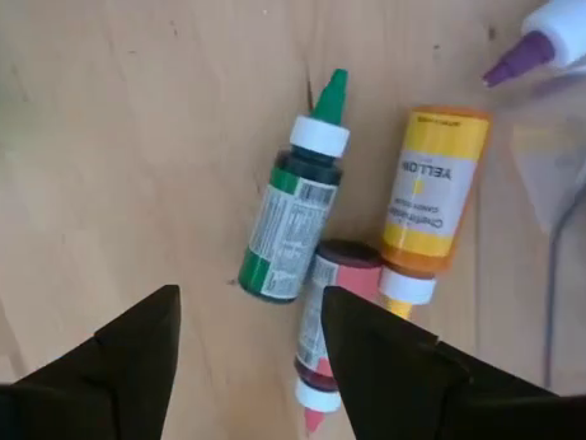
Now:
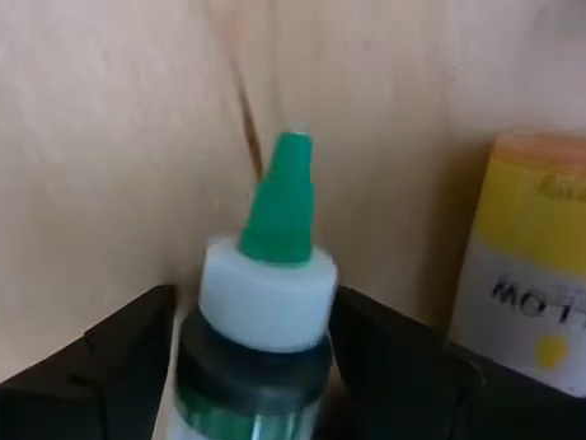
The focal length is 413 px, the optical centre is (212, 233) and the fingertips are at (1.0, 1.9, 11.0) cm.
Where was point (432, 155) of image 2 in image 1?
[391, 119]
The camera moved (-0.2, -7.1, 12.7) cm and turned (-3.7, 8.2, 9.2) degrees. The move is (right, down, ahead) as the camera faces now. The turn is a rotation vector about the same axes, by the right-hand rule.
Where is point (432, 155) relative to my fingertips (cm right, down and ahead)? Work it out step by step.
In image 1: (391, 119)
Lens distortion: small
With the camera's turn undone = (391, 119) rotated by (3.7, -8.2, -9.2) degrees = (306, 74)
Shift in x = 306 - 432 = -126 px
Pixels from centre = 306 - 212 = 94 px
Depth = (focal length * move right - pixels from centre * move ahead) / shift = (413 * (-0.2) - 94 * 12.7) / (-126) = (-82.6 - 1193.8) / (-126) = -1276.4 / (-126) = 10.1 cm
Right of the camera = (x - centre x) * depth / focal length = (432 - 212) * 10.1 / 413 = 5.4 cm
Down from the camera = (y - centre y) * depth / focal length = (155 - 233) * 10.1 / 413 = -1.9 cm
Offset = (right, down, depth) - fingertips = (5.4, -1.9, 10.1) - (1.0, 1.9, 11.0) = (4.4, -3.8, -0.9) cm
Between the fingers? no
